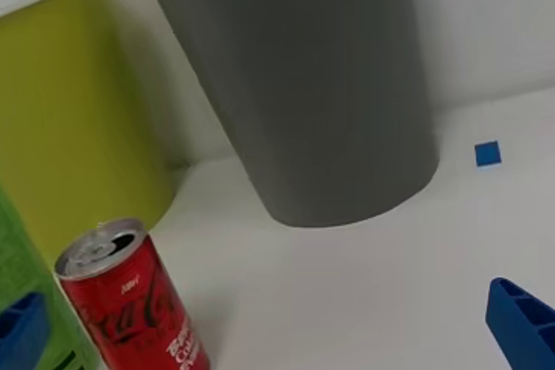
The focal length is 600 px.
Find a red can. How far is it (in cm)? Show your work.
Pixel: (119, 282)
Endpoints: (94, 340), (178, 298)
Size in the image = sqrt((178 - 94)^2 + (340 - 298)^2) = 94 px
True size: about 4.7 cm
Depth = focal length * true size / size in the image = 600 * 4.7 / 94 = 30.0 cm
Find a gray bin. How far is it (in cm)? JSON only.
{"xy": [313, 53], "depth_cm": 39.9}
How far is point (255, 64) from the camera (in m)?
0.406
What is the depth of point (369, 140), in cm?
43.2
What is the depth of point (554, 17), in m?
0.537
